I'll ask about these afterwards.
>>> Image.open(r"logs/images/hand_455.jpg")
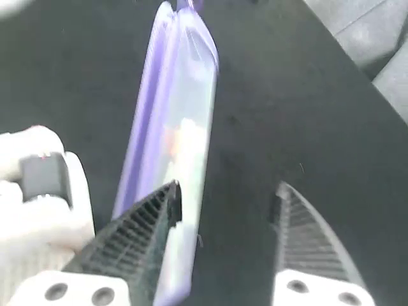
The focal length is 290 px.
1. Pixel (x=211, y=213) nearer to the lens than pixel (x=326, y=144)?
Yep.
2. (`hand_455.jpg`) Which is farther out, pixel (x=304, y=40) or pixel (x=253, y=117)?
Pixel (x=304, y=40) lies farther out.
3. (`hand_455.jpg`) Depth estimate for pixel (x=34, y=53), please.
41.5 centimetres, roughly.
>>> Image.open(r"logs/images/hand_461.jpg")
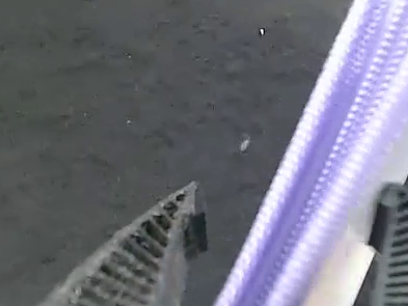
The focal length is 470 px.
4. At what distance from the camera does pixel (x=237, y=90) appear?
Close to 33.2 centimetres.
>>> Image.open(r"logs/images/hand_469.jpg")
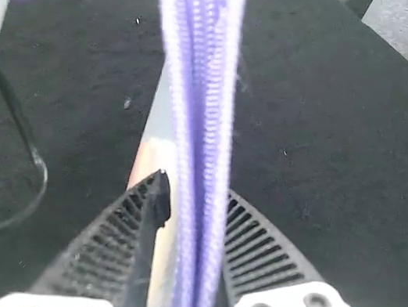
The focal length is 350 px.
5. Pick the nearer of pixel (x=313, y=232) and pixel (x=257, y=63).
That would be pixel (x=313, y=232).
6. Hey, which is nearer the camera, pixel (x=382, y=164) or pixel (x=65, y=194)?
That's pixel (x=65, y=194).
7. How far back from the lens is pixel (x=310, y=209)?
It's roughly 28.1 centimetres from the lens.
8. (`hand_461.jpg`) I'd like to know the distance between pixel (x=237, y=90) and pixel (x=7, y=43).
It's about 16.1 centimetres.
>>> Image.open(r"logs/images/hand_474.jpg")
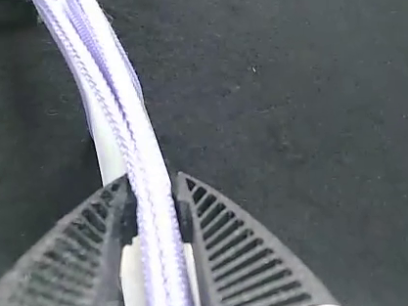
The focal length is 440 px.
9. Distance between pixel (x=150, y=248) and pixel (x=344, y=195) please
Roughly 19.6 centimetres in a straight line.
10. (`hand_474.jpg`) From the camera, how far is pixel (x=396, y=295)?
Looks like 26.3 centimetres.
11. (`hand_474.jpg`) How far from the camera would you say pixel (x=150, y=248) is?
Pixel (x=150, y=248) sits about 12.1 centimetres away.
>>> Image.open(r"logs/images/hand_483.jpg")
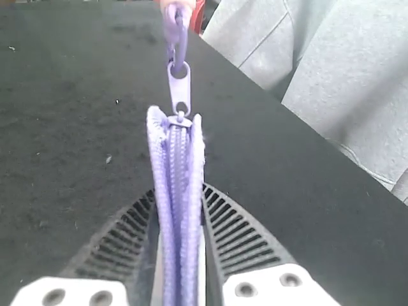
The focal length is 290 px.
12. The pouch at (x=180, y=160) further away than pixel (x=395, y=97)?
Nope.
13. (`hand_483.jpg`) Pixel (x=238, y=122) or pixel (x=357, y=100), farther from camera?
pixel (x=357, y=100)
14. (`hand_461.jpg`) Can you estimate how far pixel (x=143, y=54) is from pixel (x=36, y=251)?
Straight line: 15.5 centimetres.
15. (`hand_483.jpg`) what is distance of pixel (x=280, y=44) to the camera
Close to 63.3 centimetres.
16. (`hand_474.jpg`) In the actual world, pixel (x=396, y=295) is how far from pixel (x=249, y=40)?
About 19.7 centimetres.
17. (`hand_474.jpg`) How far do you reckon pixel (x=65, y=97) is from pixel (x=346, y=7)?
It's about 24.7 centimetres.
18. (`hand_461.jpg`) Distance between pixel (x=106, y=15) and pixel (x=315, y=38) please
Estimated: 16.3 centimetres.
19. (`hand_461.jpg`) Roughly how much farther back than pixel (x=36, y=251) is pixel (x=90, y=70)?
7.1 centimetres.
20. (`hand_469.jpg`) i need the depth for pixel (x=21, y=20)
Approximately 31.9 centimetres.
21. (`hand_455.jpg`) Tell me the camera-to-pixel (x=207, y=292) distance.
Close to 28.5 centimetres.
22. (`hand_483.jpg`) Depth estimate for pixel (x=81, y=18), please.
57.4 centimetres.
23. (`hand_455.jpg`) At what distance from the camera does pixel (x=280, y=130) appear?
Roughly 42.1 centimetres.
